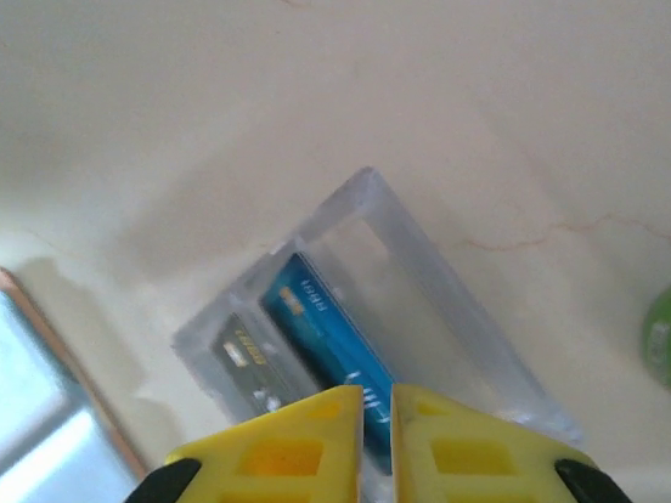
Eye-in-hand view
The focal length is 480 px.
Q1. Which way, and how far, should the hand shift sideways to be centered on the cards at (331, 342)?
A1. left: 0.016 meters

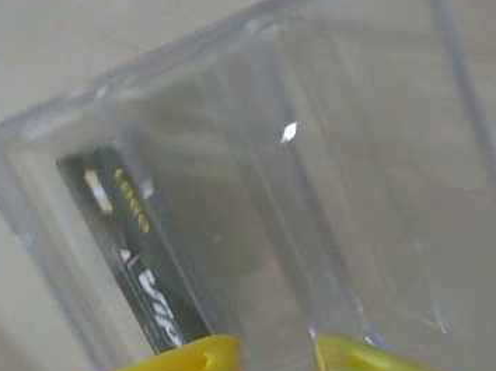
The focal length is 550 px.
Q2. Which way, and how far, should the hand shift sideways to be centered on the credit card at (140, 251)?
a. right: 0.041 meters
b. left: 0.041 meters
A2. b

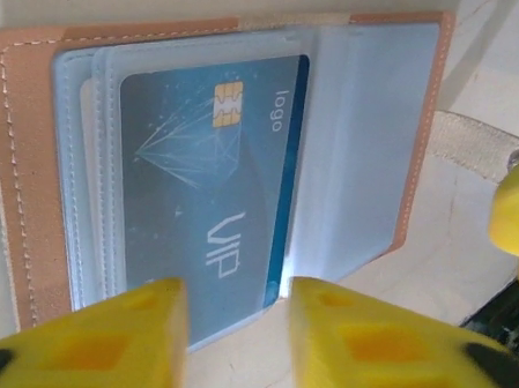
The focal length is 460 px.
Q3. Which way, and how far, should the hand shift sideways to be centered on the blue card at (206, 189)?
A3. left: 0.008 meters

